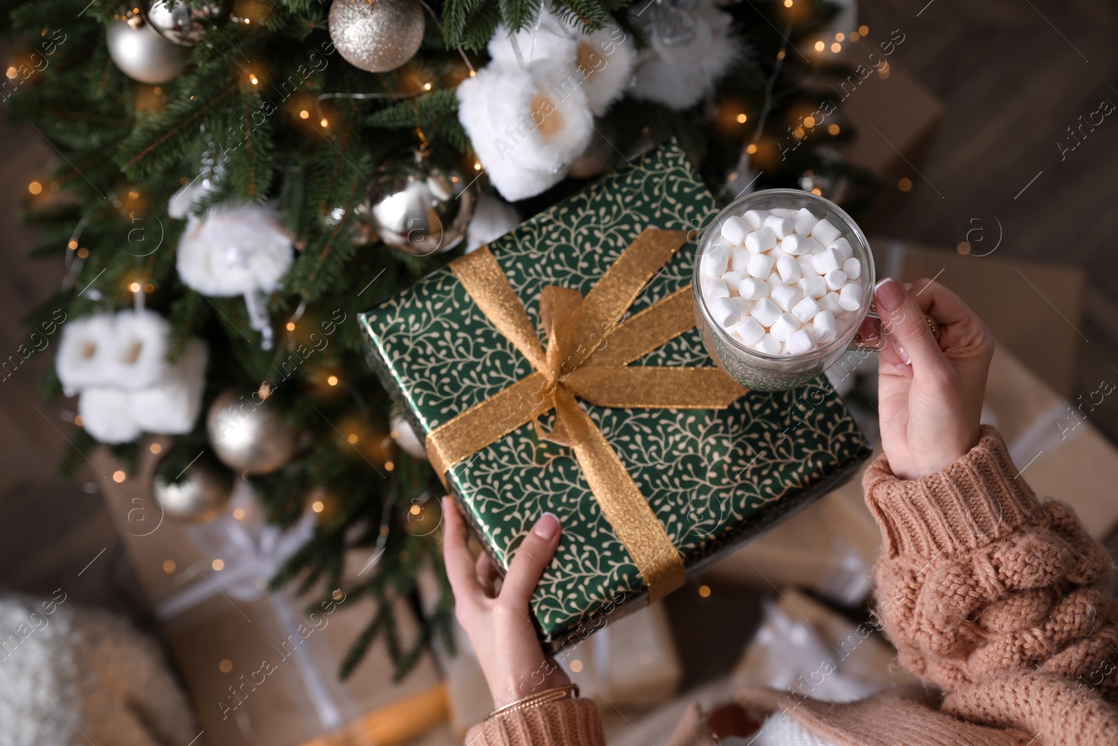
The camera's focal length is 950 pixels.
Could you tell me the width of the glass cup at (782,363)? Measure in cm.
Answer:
Probably around 10.0 centimeters.
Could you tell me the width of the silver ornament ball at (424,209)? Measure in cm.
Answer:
Probably around 6.3 centimeters.
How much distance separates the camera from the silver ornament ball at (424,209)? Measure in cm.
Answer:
I'd estimate 58.4 centimeters.
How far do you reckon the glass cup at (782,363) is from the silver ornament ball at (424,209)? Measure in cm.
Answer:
I'd say 23.8 centimeters.
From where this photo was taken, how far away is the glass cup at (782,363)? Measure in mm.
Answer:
Its depth is about 495 millimeters.
